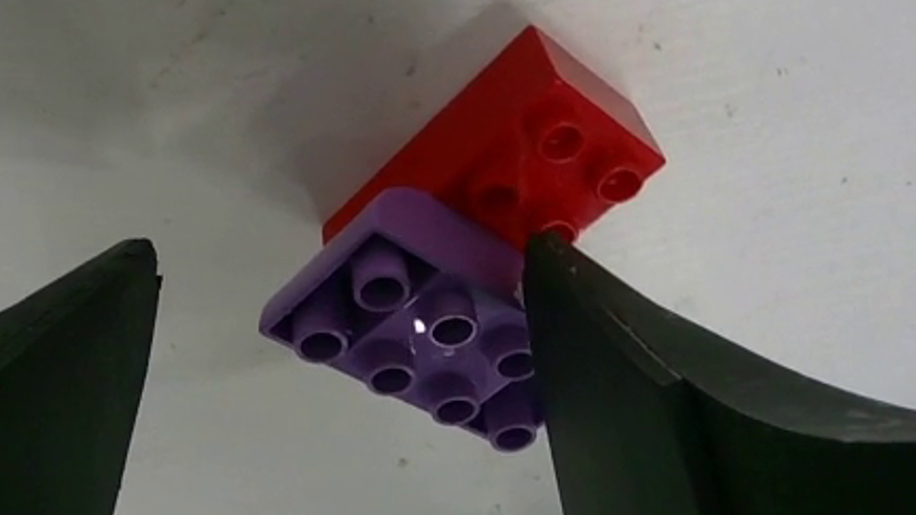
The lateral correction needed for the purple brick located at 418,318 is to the right.
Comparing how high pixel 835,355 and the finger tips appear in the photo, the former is lower.
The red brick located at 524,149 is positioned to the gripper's right.
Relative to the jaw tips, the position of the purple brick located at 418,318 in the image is lower.
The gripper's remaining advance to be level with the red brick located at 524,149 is 1.2 centimeters.
